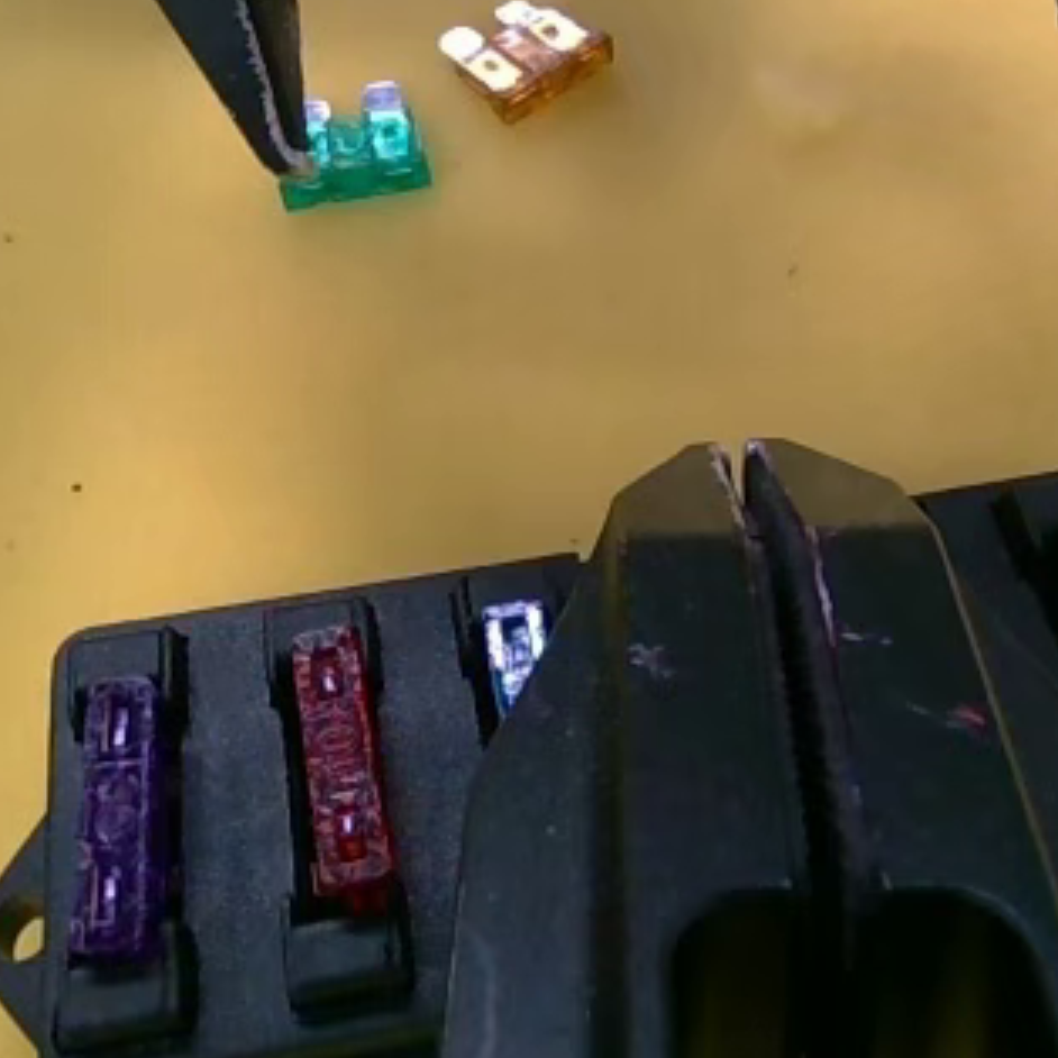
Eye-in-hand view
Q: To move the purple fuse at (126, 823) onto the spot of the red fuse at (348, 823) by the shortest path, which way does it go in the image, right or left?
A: right
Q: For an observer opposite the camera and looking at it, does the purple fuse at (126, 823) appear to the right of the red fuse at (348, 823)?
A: yes
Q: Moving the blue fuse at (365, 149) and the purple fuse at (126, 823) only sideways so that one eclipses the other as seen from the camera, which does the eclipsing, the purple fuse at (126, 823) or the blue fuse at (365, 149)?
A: the purple fuse
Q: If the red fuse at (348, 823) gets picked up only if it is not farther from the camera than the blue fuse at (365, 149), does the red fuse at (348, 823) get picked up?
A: yes
